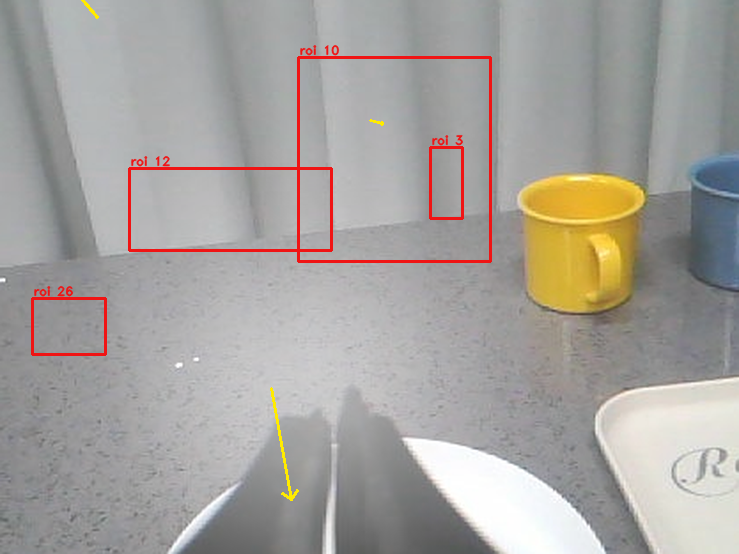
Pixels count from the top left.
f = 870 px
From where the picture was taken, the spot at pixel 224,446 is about 0.470 metres away.
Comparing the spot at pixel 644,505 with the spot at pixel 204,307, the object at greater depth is the spot at pixel 204,307.
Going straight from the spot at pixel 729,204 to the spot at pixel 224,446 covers 0.338 metres.
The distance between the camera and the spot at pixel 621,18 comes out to 0.680 metres.
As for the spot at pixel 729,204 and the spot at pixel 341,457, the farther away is the spot at pixel 729,204.
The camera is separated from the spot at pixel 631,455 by 0.429 metres.
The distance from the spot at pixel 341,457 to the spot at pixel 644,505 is 0.316 metres.
